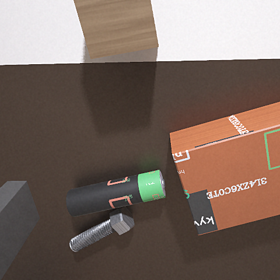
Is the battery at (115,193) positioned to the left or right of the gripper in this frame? The battery at (115,193) is positioned to the gripper's left.
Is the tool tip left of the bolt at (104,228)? No
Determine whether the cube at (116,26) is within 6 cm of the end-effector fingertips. No
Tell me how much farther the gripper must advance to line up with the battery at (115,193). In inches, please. In the pointing direction, the distance still to close between the jaws and the battery at (115,193) is 2.6 in.
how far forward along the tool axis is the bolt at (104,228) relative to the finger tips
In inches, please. Ignoring sideways offset, the bolt at (104,228) is ahead of the fingertips along the gripper's axis by 2.7 in.
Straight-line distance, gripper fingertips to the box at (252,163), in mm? The straight-line distance between the gripper tips and the box at (252,163) is 78 mm.
